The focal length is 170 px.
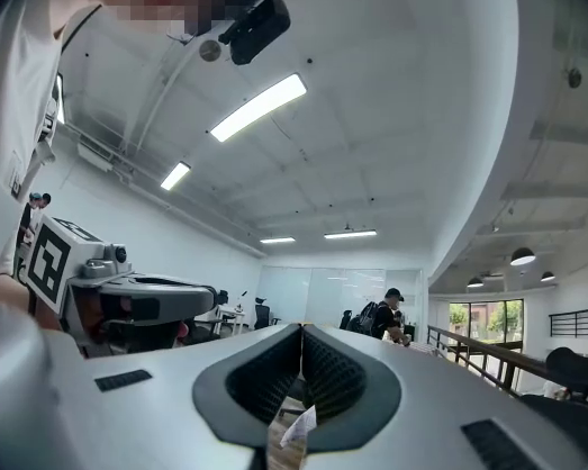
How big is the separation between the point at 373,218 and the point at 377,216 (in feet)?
0.401

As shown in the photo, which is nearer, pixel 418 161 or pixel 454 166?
pixel 454 166

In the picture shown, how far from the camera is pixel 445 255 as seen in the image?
2030 mm

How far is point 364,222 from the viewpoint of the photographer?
14.300 ft

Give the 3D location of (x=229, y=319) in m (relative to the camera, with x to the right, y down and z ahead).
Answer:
(-2.131, 2.758, 5.055)

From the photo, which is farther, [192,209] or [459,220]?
[192,209]

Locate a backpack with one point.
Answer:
[368, 318]

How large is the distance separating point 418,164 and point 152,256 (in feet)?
20.613

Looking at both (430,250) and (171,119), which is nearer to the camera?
(171,119)

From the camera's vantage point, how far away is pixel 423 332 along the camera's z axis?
9.632 ft

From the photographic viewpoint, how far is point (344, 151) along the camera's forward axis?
281.0 cm

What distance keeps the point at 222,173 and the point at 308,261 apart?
363.7 cm

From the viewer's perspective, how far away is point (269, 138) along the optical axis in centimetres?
286.2

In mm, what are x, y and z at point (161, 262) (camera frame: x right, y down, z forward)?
(-3500, 683, 3851)

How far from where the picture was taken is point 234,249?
5837mm

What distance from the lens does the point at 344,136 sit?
2.552m

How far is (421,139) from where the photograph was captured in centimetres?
214.8

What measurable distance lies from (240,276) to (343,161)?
4.949 m
